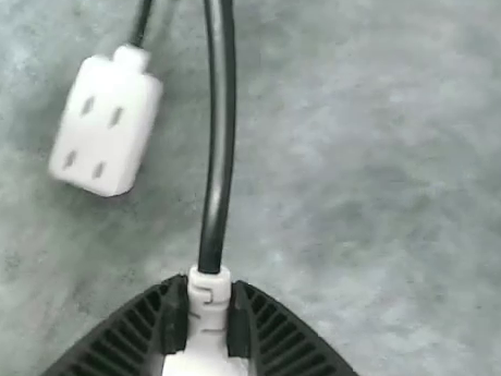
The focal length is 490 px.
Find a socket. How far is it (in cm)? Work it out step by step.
Position in the image: (107, 128)
Endpoints: (86, 190), (130, 46)
Apparent size = √((130 - 86)² + (190 - 46)²) = 151 px
Actual size ≈ 5.9 cm
Distance = focal length · actual size / apparent size = 490 · 5.9 / 151 = 19.1 cm
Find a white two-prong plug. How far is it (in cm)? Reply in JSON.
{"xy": [204, 362], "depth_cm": 12.8}
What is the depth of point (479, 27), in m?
0.19
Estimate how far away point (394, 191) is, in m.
0.20
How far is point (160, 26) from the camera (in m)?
0.21
